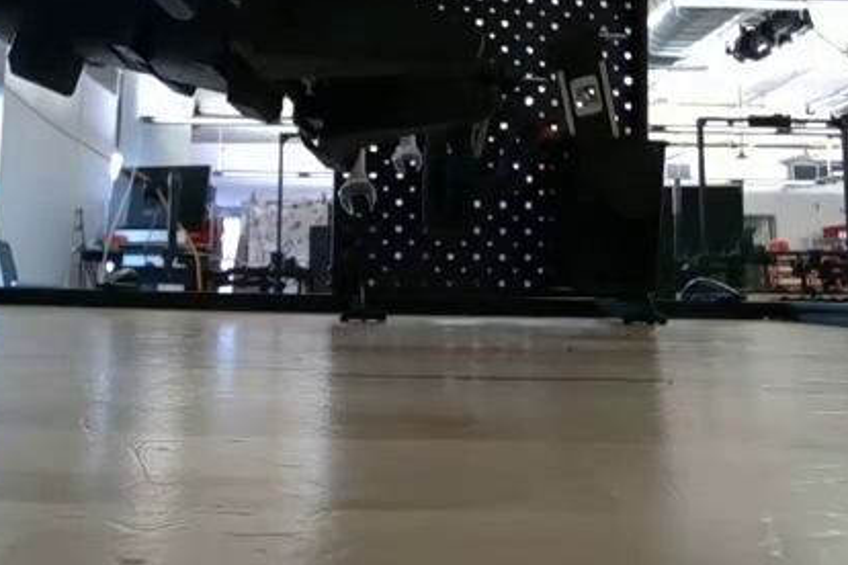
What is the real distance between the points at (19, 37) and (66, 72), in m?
0.03
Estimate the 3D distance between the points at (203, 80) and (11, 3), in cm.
11.7
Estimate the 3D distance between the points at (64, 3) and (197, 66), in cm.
7.7
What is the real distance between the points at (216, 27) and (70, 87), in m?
0.11
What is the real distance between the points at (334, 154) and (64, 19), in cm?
13.2
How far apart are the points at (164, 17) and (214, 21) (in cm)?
4.8
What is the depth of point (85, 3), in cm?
27.9
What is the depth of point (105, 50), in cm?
29.0
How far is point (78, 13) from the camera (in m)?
0.28
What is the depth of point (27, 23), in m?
0.30
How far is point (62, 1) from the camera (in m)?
0.28
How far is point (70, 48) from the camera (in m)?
0.30
